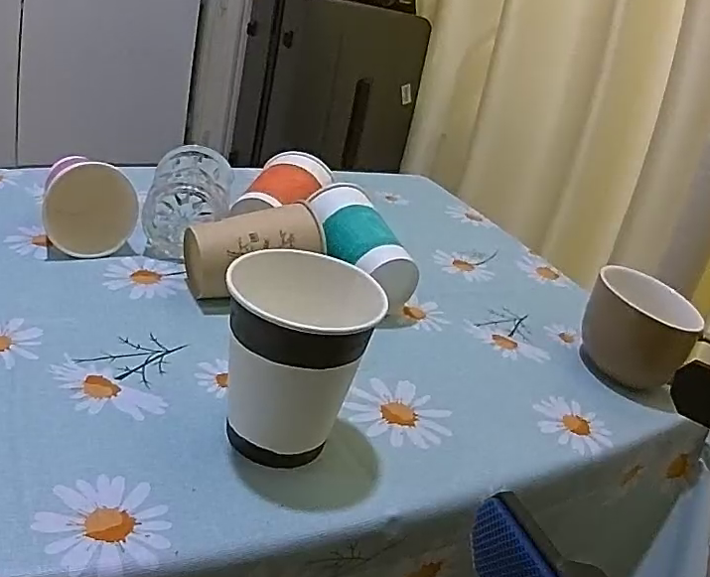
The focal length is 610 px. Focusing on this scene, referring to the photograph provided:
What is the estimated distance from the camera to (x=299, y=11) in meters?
1.274

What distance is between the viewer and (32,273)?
1.312 feet

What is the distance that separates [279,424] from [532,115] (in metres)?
1.150

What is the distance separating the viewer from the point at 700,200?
2.862 feet

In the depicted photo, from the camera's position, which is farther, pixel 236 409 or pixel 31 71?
pixel 31 71

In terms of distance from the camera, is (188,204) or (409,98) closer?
(188,204)

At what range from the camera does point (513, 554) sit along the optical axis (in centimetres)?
9.7

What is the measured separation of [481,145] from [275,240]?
1051 mm

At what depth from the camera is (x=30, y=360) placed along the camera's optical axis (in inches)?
12.45

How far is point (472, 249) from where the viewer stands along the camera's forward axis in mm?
640

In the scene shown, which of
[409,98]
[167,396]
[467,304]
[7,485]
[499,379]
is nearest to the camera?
[7,485]

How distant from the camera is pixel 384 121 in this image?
1474mm

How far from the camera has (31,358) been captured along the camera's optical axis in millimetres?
319

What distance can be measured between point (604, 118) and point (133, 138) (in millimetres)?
1284

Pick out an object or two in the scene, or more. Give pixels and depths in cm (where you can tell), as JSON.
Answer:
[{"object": "clear glass", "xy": [188, 199]}, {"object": "black band", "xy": [295, 357]}, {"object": "beige mug", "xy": [636, 325], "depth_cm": 42.9}]

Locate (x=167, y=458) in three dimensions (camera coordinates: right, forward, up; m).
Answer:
(-0.090, 0.282, -0.083)

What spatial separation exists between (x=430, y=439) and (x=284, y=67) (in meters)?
1.184

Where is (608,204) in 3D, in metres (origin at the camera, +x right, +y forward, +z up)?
(0.491, 1.102, 0.164)
